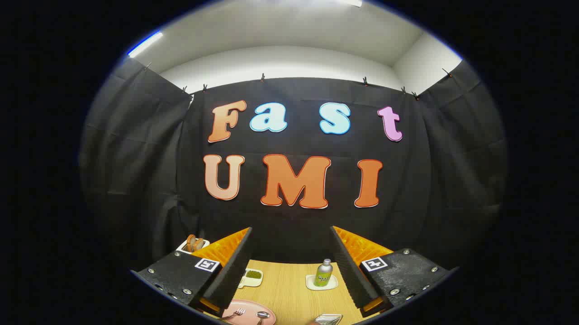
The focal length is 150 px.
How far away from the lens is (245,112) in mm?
825

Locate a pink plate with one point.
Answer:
(249,306)

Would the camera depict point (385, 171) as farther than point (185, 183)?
No

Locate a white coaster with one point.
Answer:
(311, 282)

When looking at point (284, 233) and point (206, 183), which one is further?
point (206, 183)

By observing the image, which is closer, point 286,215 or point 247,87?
point 286,215

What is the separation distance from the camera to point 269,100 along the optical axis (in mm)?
819

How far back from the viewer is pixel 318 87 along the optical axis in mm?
800

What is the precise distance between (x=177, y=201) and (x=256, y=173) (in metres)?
0.64

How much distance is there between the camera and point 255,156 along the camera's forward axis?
2.595 ft

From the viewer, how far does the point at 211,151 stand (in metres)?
0.82

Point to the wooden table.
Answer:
(289, 289)

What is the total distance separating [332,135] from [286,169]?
0.32 meters

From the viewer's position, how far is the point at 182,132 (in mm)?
838

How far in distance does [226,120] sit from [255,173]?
0.44m

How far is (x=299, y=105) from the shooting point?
0.80 meters

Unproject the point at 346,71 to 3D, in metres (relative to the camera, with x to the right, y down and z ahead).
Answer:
(0.408, -0.868, 0.860)

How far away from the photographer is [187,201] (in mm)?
793

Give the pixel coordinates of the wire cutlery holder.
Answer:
(329, 319)

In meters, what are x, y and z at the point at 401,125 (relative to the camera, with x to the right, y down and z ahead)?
(0.681, -0.315, 0.719)

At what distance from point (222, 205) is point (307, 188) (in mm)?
524
